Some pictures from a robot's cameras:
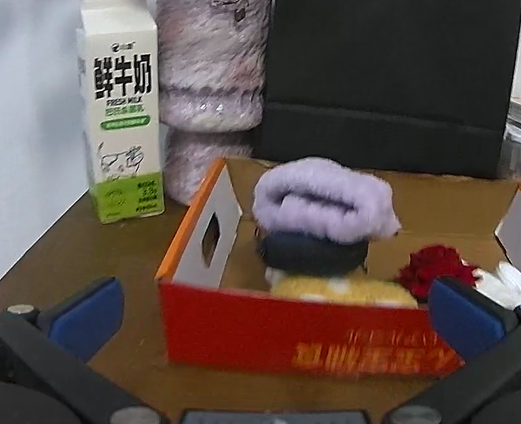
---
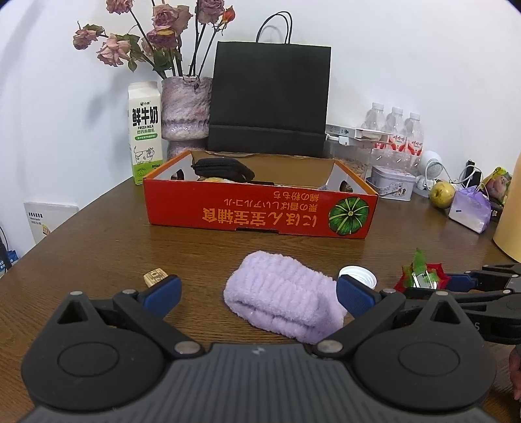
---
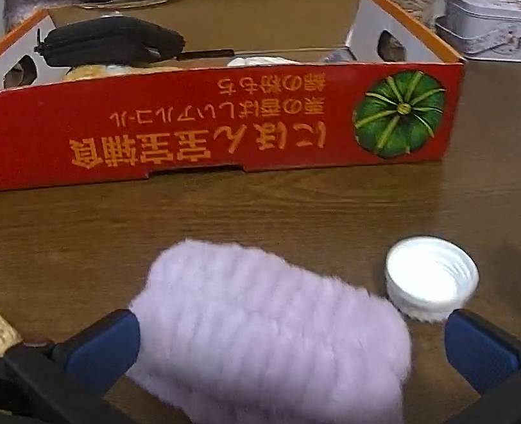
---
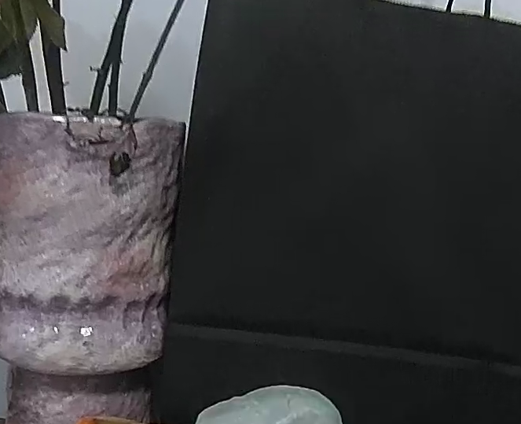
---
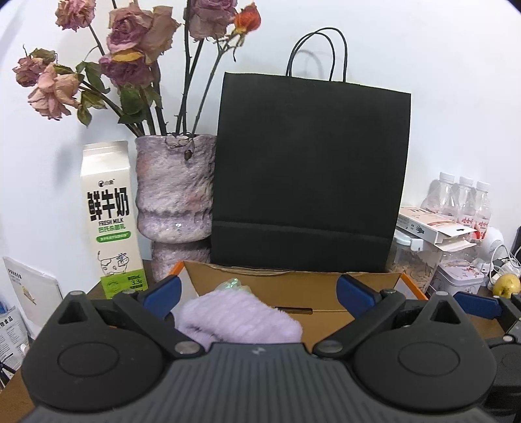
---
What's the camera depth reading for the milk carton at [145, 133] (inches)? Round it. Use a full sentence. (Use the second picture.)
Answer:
The distance from the camera to the milk carton at [145, 133] is 18 in.
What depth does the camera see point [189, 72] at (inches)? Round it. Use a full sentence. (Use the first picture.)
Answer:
The estimated depth of point [189, 72] from the camera is 18 in.
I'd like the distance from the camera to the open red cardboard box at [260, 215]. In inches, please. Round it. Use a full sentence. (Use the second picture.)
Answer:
The estimated depth of the open red cardboard box at [260, 215] from the camera is 13 in.
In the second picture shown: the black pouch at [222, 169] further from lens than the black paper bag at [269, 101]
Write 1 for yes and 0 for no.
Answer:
0
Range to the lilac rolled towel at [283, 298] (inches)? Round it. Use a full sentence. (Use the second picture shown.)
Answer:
In camera coordinates, the lilac rolled towel at [283, 298] has a depth of 7 in.
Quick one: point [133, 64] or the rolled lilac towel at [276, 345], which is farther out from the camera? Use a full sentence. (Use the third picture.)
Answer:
Of the two, the rolled lilac towel at [276, 345] and point [133, 64], the farther is point [133, 64].
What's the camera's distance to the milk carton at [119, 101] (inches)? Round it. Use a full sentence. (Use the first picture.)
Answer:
The camera is separated from the milk carton at [119, 101] by 17 in.
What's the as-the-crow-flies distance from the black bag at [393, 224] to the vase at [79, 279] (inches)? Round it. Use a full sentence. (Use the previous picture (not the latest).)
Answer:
The Euclidean distance from the black bag at [393, 224] to the vase at [79, 279] measures 7 in.
